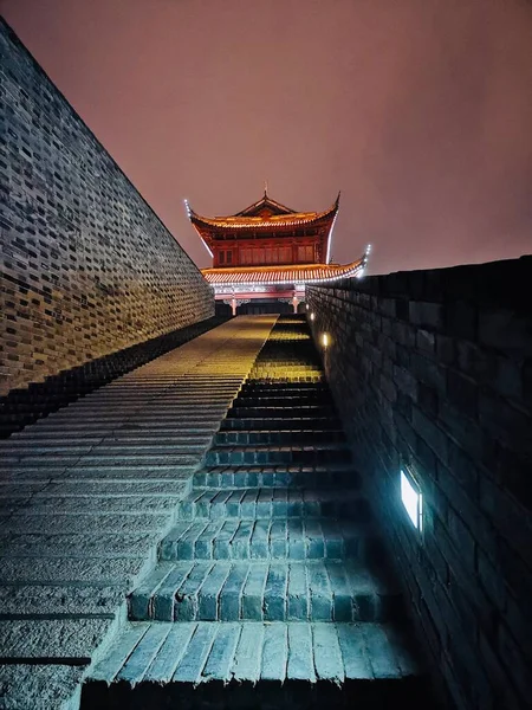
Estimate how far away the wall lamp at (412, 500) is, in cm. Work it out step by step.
Opposite edges: (401, 469), (420, 531)
Actual size ≈ 30.6 cm
Size in pixels = √((420 - 401)² + (531 - 469)²) = 65 px
Focal length ≈ 360 px
Distance from the camera = focal length × actual size / size in pixels = 360 × 30.6 / 65 = 169.5 cm
